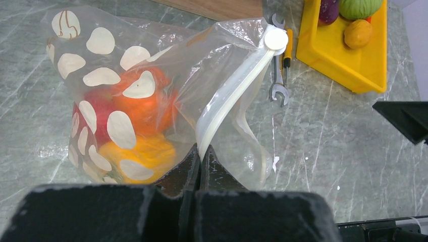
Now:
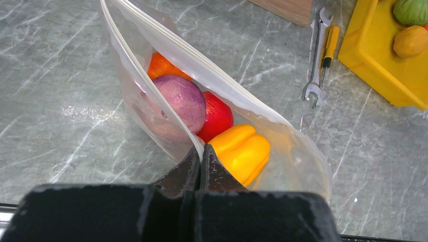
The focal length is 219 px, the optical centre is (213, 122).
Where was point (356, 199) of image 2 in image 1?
[338, 187]
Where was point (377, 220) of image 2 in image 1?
[362, 203]
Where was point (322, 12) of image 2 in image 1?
[274, 18]
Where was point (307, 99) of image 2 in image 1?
[274, 99]
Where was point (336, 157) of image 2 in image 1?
[312, 150]
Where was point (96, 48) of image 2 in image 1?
[56, 81]
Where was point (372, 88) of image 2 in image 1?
[333, 80]
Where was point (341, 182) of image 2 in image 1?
[322, 173]
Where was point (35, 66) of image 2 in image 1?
out of view
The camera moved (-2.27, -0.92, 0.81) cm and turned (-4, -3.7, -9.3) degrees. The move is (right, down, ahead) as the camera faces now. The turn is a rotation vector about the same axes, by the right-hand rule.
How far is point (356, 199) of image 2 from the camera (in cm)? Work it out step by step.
In image 1: (338, 187)
Lens distortion: small
Without the rotation = (338, 187) rotated by (4, 3.7, 9.3) degrees = (343, 194)
Parallax in x = 343 − 356 = -13 px
Pixels from centre = 343 − 213 = 130 px
Depth = (focal length × move right − pixels from centre × move ahead) ÷ parallax = (219 × (-2.27) − 130 × 0.81) ÷ (-13) = (-497.13 − 105.3) ÷ (-13) = -602.43 ÷ (-13) = 46.3 cm
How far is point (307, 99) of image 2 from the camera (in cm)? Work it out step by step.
In image 1: (274, 99)
Lens distortion: small
Without the rotation = (274, 99) rotated by (4, 3.7, 9.3) degrees = (294, 94)
Parallax in x = 294 − 307 = -13 px
Pixels from centre = 294 − 213 = 81 px
Depth = (focal length × move right − pixels from centre × move ahead) ÷ parallax = (219 × (-2.27) − 81 × 0.81) ÷ (-13) = (-497.13 − 65.61) ÷ (-13) = -562.74 ÷ (-13) = 43.3 cm
